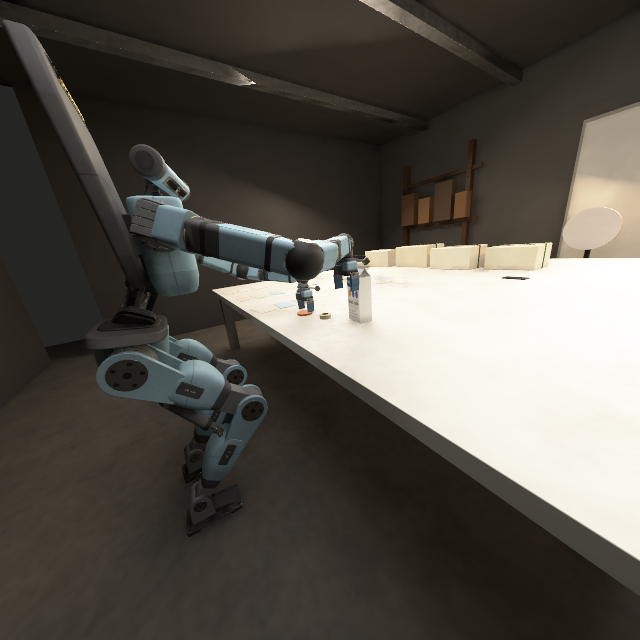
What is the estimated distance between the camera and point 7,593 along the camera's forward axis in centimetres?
86.2

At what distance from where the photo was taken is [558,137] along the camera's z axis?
285.9cm

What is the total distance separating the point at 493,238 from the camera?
3.661 m

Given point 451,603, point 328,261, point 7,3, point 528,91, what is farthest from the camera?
point 528,91

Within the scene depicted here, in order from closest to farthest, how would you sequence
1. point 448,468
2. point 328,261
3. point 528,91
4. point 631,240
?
point 328,261 → point 448,468 → point 631,240 → point 528,91

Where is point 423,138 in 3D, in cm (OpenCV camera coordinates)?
(184.2, -323.0, 418.4)

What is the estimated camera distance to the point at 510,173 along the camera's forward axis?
3.309 m

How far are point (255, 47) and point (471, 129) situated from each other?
320.9 cm

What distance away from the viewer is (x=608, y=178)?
2.581 metres

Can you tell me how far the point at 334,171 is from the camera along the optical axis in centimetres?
448.5

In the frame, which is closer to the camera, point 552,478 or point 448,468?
point 552,478

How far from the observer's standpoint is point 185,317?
364.1cm

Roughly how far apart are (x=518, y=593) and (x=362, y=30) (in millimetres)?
3849

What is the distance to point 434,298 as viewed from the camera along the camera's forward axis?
139.9cm

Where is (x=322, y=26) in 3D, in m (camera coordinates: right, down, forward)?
(0.022, -2.634, 2.110)

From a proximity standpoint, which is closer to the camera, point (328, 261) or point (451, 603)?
point (328, 261)

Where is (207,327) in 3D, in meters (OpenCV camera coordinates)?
(-1.838, 0.123, 3.841)

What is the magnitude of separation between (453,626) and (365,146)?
5998 mm

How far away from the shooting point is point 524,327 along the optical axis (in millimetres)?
877

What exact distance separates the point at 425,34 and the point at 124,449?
413.0cm

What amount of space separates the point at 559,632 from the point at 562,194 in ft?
13.433

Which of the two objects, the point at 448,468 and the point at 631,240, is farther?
the point at 631,240

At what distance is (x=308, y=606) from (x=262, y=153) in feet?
15.573
